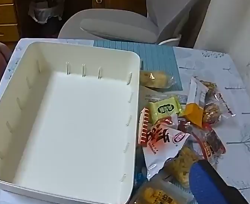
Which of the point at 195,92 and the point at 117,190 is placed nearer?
the point at 117,190

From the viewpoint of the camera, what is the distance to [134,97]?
1.448ft

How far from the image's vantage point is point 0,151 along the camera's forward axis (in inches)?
14.40

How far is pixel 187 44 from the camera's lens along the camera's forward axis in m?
0.836

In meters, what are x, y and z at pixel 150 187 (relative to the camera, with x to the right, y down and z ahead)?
(0.044, 0.135, 0.347)

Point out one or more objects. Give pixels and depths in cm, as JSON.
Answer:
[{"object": "green packet", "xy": [164, 109], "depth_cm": 45.8}, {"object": "white empty bin", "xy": [3, 126], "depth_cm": 37.6}]

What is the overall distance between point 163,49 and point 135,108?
0.306m

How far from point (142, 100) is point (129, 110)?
0.037 m

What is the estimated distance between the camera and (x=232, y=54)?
0.667m

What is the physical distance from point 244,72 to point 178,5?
296 millimetres

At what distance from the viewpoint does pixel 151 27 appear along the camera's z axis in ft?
3.500

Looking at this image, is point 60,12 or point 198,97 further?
point 60,12

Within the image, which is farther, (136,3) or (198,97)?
(136,3)

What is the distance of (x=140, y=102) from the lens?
1.555 feet

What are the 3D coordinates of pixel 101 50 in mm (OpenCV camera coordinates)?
(-49, -111, 482)

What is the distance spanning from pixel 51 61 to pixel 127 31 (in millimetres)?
253

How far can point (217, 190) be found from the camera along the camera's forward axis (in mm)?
85

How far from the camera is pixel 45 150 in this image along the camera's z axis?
407mm
